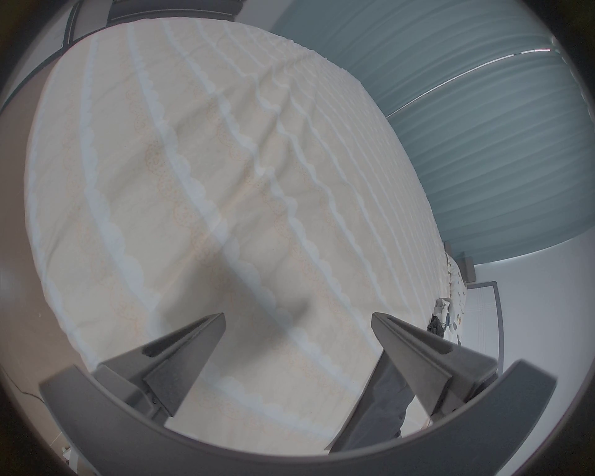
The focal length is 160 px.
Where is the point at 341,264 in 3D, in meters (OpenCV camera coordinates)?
(0.059, 0.034, 0.208)

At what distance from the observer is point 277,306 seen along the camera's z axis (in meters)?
0.142

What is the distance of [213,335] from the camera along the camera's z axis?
7.4cm

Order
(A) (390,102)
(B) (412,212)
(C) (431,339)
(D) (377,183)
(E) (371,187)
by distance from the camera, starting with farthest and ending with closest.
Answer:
(A) (390,102), (B) (412,212), (D) (377,183), (E) (371,187), (C) (431,339)

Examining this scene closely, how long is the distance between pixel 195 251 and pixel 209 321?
0.197 ft

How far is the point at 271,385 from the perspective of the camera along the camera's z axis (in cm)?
11.7

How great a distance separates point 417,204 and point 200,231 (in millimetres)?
838

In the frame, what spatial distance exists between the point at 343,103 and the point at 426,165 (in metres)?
1.209

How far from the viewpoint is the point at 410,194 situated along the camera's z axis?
58.0cm

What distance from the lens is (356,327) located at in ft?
0.664

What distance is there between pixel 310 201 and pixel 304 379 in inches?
8.07

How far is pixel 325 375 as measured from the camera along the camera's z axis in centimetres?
15.5

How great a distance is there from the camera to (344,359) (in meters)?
0.178

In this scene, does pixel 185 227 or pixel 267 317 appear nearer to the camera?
pixel 185 227

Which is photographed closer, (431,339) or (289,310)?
(431,339)

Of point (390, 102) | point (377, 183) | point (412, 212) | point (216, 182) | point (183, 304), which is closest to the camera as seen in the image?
point (183, 304)

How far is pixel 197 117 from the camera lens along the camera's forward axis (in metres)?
0.126

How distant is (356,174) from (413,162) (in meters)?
1.345

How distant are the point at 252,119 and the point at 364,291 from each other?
0.286 meters

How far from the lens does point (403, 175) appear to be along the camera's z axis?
23.38 inches

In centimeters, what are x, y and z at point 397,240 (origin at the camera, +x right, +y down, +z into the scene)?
(24.2, 0.5, 35.1)

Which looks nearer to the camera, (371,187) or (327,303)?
(327,303)

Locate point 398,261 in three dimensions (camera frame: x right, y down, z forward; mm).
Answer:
(238, 53, 335)
